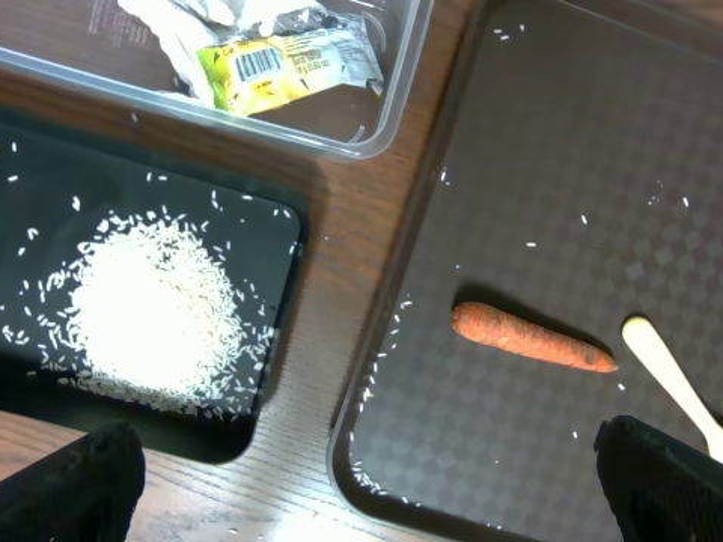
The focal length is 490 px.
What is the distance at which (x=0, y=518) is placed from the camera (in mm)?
61

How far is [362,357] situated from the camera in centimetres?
35.6

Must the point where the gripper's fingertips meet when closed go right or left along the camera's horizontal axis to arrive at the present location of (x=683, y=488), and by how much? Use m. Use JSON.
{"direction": "right", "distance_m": 0.048}

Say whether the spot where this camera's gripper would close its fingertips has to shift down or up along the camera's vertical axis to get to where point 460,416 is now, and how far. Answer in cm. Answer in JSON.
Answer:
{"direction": "down", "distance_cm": 7.4}

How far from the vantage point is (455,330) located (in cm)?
35.6

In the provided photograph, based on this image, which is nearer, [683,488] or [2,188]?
[683,488]

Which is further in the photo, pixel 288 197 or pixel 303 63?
pixel 288 197

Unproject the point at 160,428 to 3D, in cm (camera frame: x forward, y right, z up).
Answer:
(34.1, -14.0, -11.0)

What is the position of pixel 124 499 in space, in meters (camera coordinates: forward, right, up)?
(0.089, -0.043, -0.042)

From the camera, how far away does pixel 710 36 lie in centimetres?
34.8

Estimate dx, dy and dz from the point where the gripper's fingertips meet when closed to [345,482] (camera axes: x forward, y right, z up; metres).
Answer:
(0.264, -0.012, -0.122)

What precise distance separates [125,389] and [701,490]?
1.186 ft

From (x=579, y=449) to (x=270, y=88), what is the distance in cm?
33.6

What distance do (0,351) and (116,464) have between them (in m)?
0.337

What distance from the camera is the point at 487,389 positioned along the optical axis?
14.19 inches

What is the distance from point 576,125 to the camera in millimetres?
350

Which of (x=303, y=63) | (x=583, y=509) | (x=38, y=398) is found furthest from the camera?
(x=583, y=509)

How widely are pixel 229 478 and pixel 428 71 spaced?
1.081 feet

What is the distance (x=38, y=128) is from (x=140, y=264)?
0.381ft

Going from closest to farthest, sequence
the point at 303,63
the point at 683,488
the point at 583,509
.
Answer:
the point at 683,488, the point at 303,63, the point at 583,509

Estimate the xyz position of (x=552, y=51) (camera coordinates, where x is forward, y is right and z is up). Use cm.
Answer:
(34.7, 13.6, 15.7)

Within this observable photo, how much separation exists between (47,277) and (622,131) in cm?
42.5

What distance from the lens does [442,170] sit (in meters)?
0.349

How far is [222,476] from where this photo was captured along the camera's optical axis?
36.2 cm

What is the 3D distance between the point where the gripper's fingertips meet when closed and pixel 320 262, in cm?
26.3

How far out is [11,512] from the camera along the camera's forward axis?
0.062m

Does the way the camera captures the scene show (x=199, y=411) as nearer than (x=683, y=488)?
No
